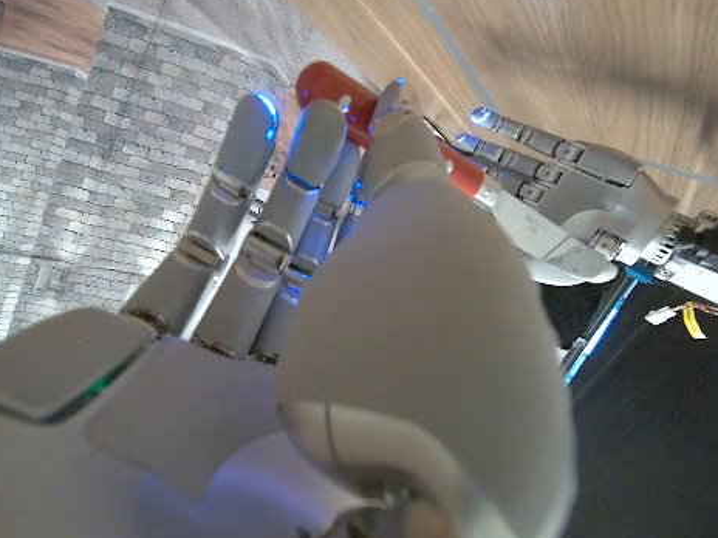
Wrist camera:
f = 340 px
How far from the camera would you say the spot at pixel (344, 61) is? 0.671 m
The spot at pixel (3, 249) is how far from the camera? 0.442 m
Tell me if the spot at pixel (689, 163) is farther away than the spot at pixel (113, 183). no
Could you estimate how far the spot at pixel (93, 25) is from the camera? 0.406 m
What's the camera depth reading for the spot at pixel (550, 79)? 0.388 m
